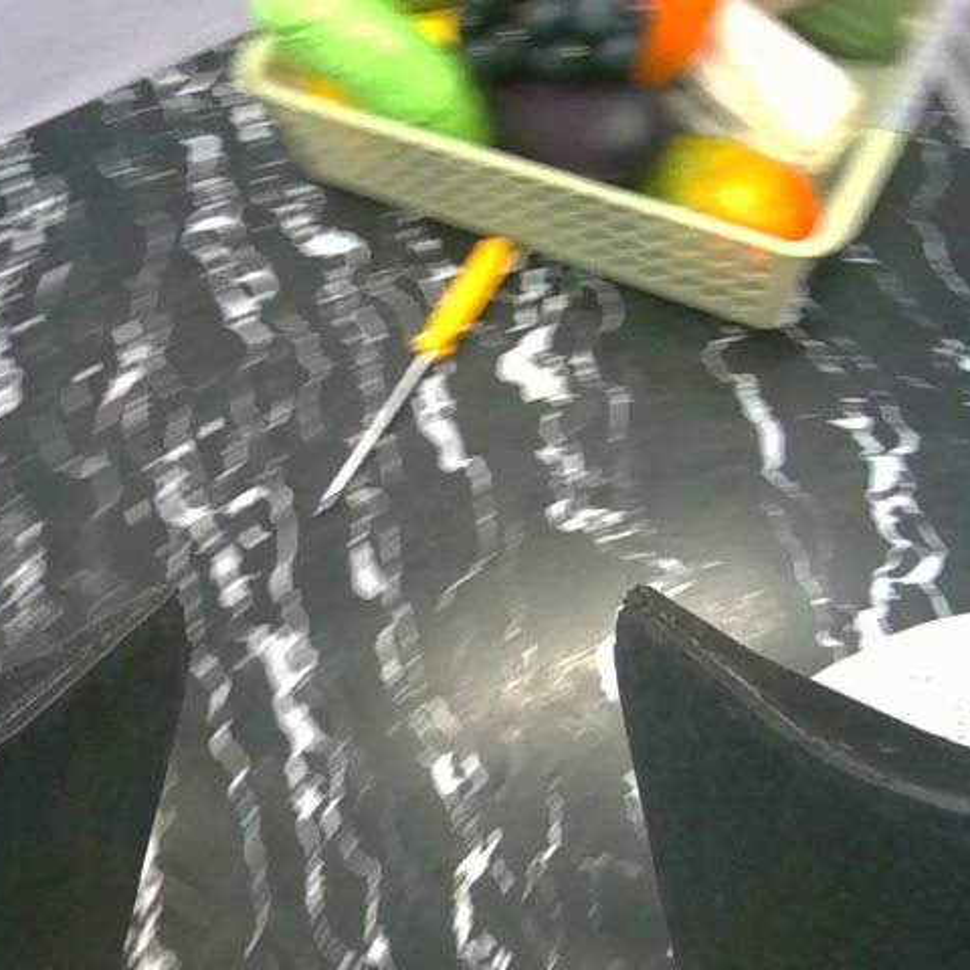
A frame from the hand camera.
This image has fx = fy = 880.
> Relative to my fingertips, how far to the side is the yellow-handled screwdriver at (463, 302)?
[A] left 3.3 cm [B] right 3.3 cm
B
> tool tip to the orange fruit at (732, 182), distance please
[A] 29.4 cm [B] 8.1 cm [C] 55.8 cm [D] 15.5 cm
A
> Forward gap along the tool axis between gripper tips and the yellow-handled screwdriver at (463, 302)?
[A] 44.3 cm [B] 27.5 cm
B
